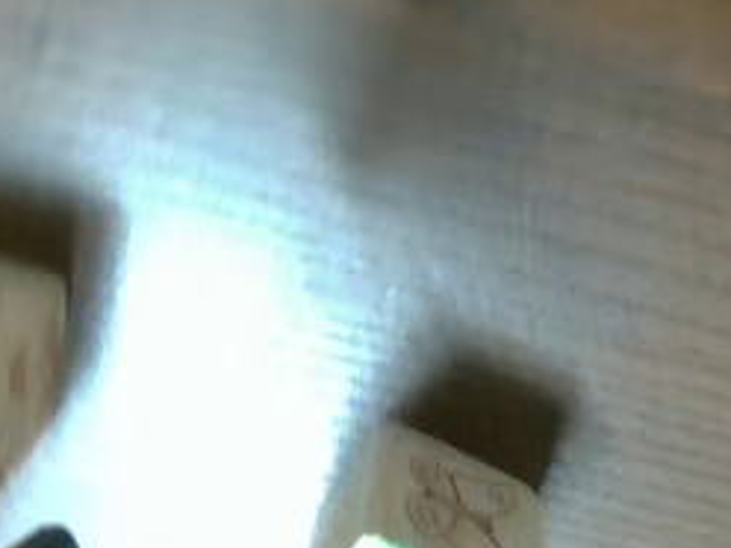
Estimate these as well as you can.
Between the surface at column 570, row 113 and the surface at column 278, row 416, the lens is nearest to the surface at column 570, row 113.
